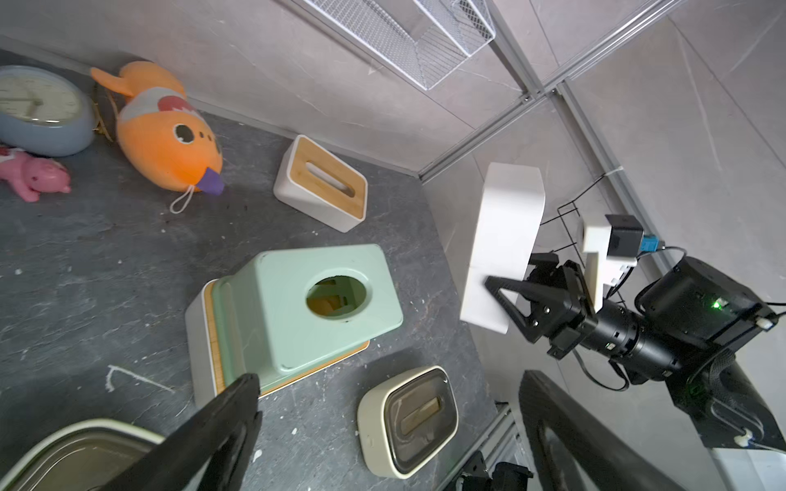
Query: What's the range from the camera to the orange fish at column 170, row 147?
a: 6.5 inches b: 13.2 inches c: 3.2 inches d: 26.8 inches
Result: b
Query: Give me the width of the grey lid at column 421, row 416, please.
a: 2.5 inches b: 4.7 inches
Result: b
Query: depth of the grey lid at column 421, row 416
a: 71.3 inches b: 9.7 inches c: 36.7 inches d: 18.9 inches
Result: d
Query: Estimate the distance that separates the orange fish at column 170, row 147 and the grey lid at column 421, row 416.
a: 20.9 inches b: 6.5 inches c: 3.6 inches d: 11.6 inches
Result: a
